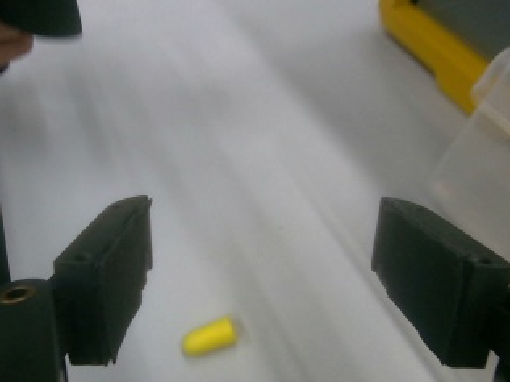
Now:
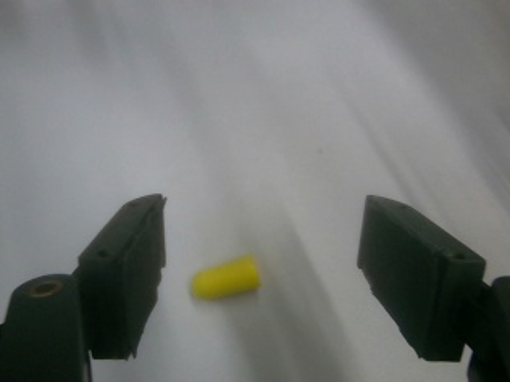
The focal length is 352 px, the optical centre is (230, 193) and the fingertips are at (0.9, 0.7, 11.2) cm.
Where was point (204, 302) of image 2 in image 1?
[193, 358]
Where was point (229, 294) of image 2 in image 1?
[213, 349]
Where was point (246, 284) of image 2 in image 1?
[225, 340]
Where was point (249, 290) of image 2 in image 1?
[228, 345]
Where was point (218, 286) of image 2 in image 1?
[203, 343]
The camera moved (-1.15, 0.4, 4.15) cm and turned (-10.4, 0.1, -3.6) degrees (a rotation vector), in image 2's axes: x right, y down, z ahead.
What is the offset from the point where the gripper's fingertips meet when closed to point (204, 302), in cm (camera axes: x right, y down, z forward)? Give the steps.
In image 1: (193, 358)
Lens distortion: small
Corrected for the turn = (193, 358) rotated by (10.4, -0.1, 3.6) degrees = (187, 283)
Disparity in y = 283 − 302 = -19 px
Pixels from centre = 283 − 193 = 90 px
Depth = (focal length × move down − pixels from centre × move ahead) / disparity = (352 × 0.4 − 90 × 4.15) / (-19) = (140.8 − 373.5) / (-19) = -232.7 / (-19) = 12.2 cm
Right of the camera = (x − centre x) × depth / focal length = (204 − 230) × 12.2 / 352 = -0.9 cm
Down from the camera = (y − centre y) × depth / focal length = (302 − 193) × 12.2 / 352 = 3.8 cm
Offset = (right, down, depth) − fingertips = (-0.9, 3.8, 12.2) − (0.9, 0.7, 11.2) = (-1.8, 3.1, 1.0) cm
Is that point where the fingertips would close? no
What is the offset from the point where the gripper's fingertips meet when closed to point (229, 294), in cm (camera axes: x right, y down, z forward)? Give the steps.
In image 1: (213, 349)
Lens distortion: small
Corrected for the turn = (213, 349) rotated by (10.4, -0.1, 3.6) degrees = (206, 276)
Disparity in x = 206 − 229 = -23 px
Pixels from centre = 206 − 230 = -24 px
Depth = (focal length × move right − pixels from centre × move ahead) / disparity = (352 × (-1.15) − (-24) × 4.15) / (-23) = (-404.8 − (-99.6)) / (-23) = -305.2 / (-23) = 13.3 cm
Right of the camera = (x − centre x) × depth / focal length = (229 − 230) × 13.3 / 352 = 0.0 cm
Down from the camera = (y − centre y) × depth / focal length = (294 − 193) × 13.3 / 352 = 3.8 cm
Offset = (right, down, depth) − fingertips = (0.0, 3.8, 13.3) − (0.9, 0.7, 11.2) = (-0.9, 3.1, 2.1) cm
Is that point where the fingertips would close? no
